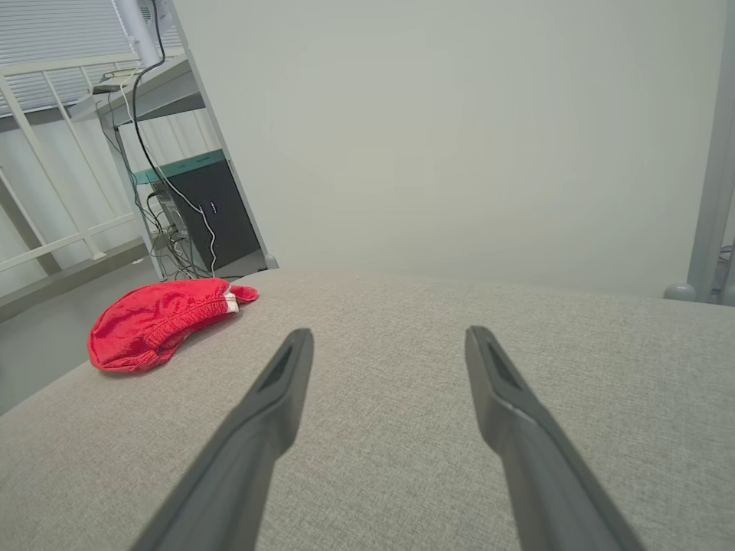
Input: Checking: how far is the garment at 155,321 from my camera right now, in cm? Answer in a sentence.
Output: In this image, the depth of the garment at 155,321 is roughly 42.0 cm.
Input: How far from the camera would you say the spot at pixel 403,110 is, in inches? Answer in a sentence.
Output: Measured from the camera, the spot at pixel 403,110 is 26.4 in away.
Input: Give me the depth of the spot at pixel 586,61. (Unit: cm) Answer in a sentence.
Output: The camera is separated from the spot at pixel 586,61 by 48.3 cm.
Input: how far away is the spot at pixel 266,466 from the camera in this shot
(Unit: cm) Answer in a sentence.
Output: Relative to the camera, the spot at pixel 266,466 sits at a depth of 7.4 cm.
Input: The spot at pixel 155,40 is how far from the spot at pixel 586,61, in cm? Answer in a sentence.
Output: The Euclidean distance from the spot at pixel 586,61 to the spot at pixel 155,40 measures 120.4 cm.
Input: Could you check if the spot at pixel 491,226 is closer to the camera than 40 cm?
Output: No
